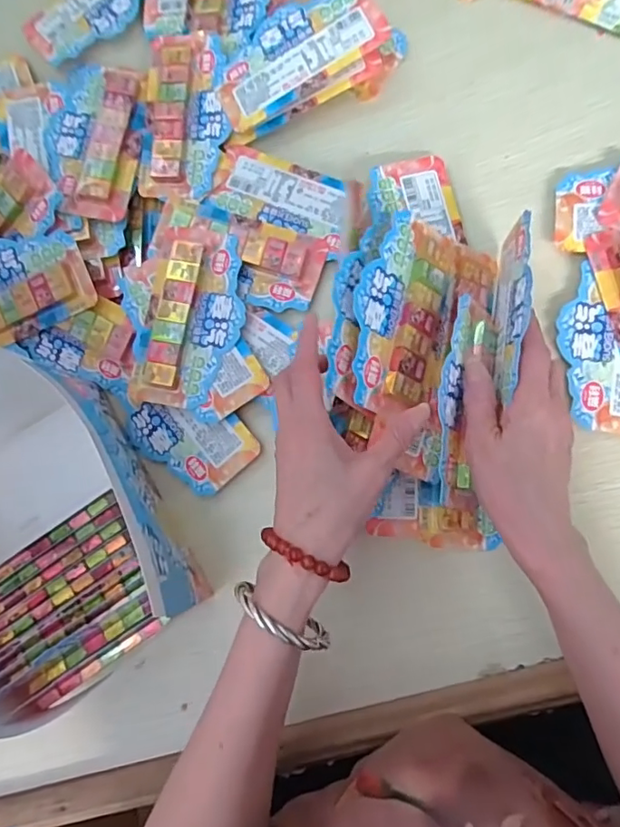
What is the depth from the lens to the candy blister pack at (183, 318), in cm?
41.5
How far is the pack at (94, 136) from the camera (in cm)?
44.2
